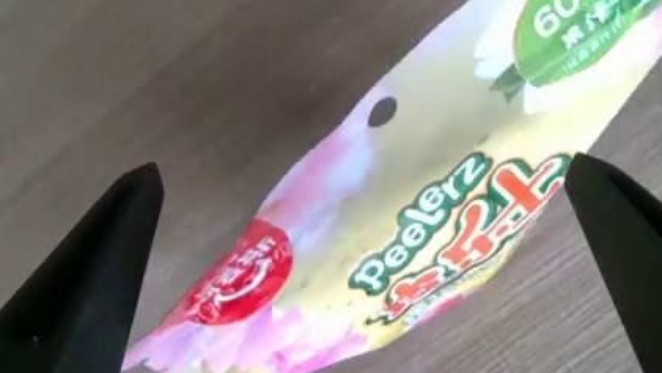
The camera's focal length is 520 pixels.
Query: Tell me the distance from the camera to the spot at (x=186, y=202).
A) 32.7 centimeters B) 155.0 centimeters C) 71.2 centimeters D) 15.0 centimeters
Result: A) 32.7 centimeters
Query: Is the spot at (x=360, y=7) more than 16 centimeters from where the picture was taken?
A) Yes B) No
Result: A) Yes
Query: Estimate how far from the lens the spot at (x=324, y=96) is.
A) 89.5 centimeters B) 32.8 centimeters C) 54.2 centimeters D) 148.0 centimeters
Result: B) 32.8 centimeters
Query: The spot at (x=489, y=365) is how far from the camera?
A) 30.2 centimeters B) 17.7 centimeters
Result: A) 30.2 centimeters
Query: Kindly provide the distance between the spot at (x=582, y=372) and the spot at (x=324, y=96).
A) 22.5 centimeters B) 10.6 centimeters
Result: A) 22.5 centimeters
